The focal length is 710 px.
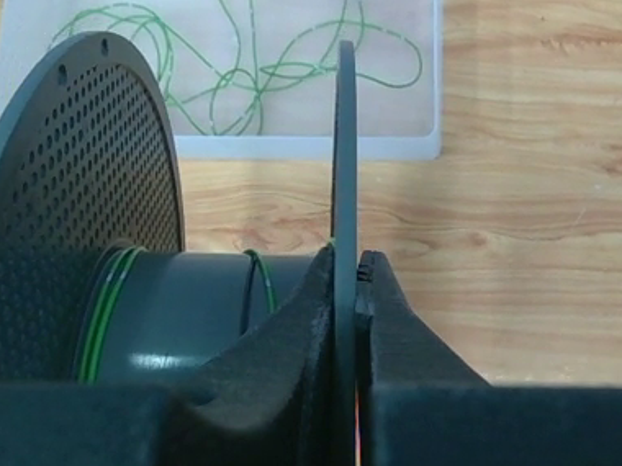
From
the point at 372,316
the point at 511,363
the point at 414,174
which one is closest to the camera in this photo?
the point at 372,316

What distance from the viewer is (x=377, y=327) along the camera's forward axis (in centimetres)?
10.0

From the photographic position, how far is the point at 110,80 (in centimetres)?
17.3

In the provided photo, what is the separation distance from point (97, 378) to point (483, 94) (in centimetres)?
35.5

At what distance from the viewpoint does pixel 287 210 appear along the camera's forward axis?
476 mm

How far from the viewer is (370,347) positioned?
3.63 inches

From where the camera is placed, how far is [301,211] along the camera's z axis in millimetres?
474

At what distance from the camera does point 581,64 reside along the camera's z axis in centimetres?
44.3

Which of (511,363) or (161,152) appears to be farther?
(511,363)

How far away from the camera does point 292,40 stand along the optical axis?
1.593ft

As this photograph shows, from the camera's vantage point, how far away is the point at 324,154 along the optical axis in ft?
1.50

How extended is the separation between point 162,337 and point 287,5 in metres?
0.37

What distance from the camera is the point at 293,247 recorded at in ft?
1.55

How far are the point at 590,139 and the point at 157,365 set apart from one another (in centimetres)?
35.4

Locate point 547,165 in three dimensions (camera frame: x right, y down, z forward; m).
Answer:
(0.153, -0.043, 0.441)

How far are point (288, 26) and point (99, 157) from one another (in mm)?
346

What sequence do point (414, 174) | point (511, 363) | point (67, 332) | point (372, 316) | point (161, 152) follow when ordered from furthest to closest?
point (414, 174) > point (511, 363) > point (161, 152) > point (67, 332) > point (372, 316)

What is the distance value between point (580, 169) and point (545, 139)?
0.095 feet

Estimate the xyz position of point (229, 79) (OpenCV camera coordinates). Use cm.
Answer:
(-5.5, -10.8, 49.2)

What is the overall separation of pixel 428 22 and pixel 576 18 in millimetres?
100

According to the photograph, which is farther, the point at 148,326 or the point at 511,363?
the point at 511,363

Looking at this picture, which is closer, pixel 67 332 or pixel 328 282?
pixel 328 282

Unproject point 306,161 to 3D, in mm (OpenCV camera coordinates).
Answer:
(-2, -49, 477)
